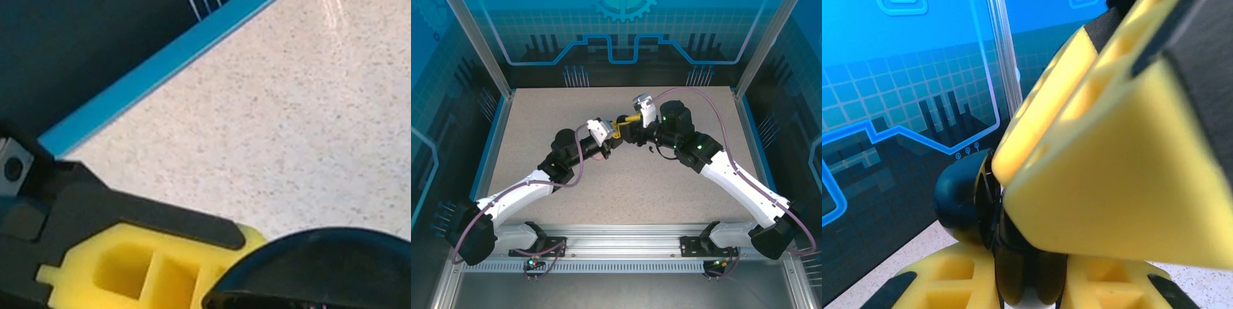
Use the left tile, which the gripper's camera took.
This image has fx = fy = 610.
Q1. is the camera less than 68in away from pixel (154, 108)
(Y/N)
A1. Y

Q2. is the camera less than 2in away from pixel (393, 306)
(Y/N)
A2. N

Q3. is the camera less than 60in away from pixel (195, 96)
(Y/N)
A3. Y

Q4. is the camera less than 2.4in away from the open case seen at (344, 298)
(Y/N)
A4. N

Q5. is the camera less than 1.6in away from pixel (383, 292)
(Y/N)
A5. N

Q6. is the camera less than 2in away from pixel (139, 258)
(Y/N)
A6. N

